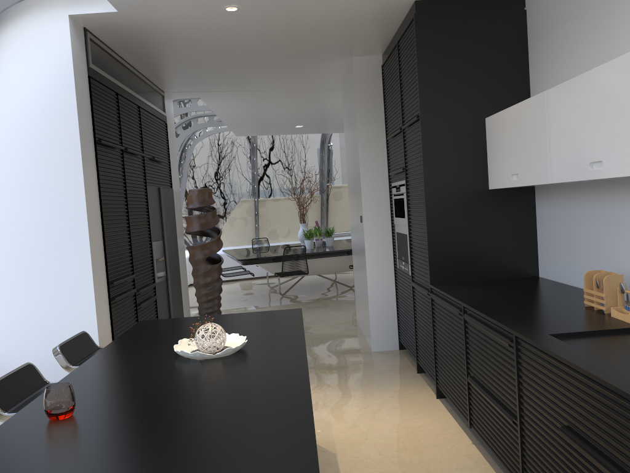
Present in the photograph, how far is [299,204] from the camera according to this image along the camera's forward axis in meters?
9.67

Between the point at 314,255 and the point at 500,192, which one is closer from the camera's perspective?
the point at 500,192

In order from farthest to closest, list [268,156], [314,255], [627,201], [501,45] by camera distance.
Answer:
[268,156] > [314,255] > [501,45] > [627,201]

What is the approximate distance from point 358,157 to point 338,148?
6.85 meters

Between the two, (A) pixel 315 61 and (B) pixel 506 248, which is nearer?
(B) pixel 506 248

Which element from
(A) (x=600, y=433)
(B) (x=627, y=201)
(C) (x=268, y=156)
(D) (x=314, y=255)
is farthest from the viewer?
(C) (x=268, y=156)

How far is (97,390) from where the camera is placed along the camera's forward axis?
6.73ft

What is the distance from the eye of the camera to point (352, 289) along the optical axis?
9.53m

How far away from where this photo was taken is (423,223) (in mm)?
4113

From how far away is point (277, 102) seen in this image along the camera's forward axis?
728 centimetres

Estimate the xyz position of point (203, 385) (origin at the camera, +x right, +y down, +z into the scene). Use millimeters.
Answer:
(-411, 550, 2019)

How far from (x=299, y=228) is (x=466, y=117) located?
28.4ft

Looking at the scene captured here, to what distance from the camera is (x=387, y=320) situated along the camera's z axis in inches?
214

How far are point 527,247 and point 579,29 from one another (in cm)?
152

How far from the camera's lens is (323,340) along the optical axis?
237 inches

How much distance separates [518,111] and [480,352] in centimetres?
150

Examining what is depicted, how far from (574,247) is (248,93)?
4372 mm

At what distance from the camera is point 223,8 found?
379cm

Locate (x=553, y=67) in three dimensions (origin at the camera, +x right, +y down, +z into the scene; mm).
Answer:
(1572, -1114, 3599)

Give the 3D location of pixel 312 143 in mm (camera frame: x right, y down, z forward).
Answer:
(-47, -2037, 11921)

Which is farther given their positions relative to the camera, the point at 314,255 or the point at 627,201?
the point at 314,255

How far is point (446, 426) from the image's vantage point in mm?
3552

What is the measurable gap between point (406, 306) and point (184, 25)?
2998 mm
